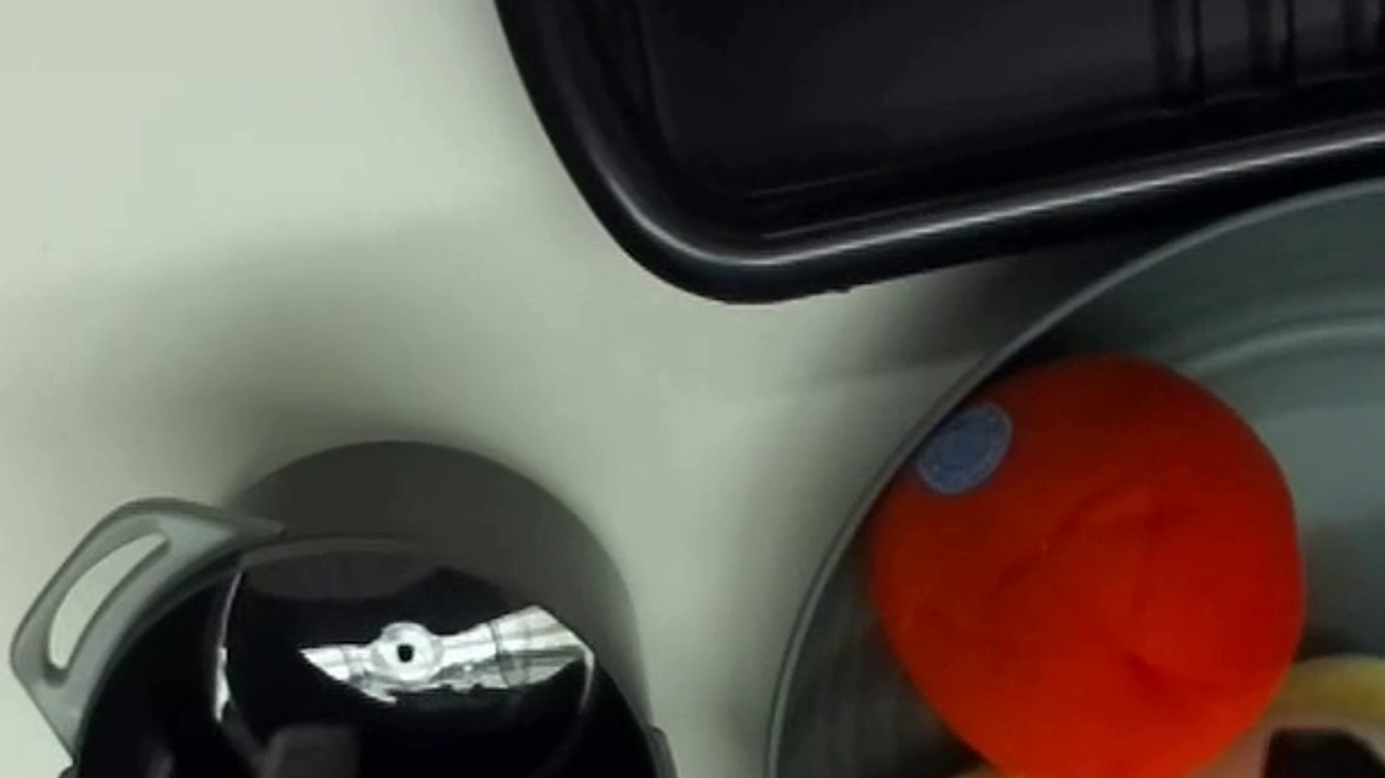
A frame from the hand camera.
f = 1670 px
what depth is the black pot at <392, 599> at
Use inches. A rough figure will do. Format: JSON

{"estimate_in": 15}

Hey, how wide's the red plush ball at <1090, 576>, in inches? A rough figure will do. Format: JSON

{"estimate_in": 3}

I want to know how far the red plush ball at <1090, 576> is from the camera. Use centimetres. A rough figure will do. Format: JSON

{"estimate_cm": 29}

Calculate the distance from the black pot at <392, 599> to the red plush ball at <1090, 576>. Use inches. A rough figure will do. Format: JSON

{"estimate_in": 6}

